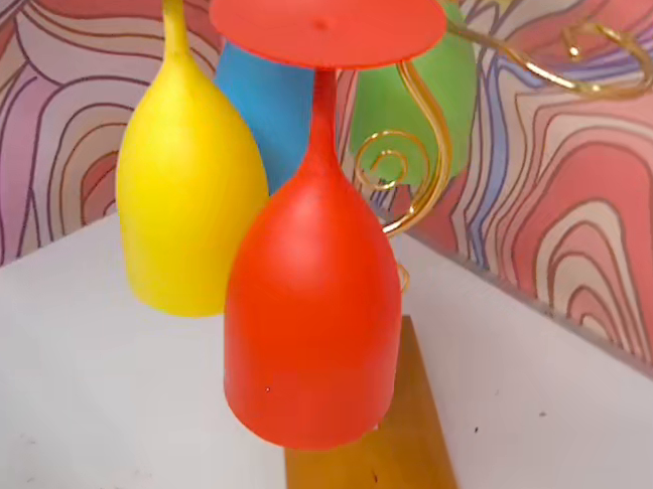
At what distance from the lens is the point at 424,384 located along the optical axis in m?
0.539

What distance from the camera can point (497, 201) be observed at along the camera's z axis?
692 millimetres

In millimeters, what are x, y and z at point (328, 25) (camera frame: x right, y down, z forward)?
(0, -63, 222)

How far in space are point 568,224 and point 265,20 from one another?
1.619ft

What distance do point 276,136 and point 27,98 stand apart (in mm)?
380

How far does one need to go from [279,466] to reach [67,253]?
0.319 metres

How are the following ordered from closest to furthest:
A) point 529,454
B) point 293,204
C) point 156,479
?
point 293,204 → point 156,479 → point 529,454

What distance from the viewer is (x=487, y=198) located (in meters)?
0.698

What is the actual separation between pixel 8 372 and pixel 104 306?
10.0cm

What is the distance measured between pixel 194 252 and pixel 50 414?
25.8 cm

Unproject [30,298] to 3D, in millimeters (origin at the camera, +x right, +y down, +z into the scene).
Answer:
(-271, 49, 616)

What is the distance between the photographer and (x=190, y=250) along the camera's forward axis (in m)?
0.342

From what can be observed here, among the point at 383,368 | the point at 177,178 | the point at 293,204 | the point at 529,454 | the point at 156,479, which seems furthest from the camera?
the point at 529,454

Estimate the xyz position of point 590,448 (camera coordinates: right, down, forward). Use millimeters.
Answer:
(209, 155, 526)

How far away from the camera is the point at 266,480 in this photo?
19.02 inches

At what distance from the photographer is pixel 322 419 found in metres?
0.286

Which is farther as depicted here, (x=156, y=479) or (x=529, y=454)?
(x=529, y=454)

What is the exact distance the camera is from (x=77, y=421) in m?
0.513

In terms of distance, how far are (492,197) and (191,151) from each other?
1.431ft

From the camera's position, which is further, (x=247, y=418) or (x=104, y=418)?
(x=104, y=418)

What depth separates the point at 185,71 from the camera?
1.037ft

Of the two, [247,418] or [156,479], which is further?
[156,479]

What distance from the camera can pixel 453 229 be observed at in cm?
74.0
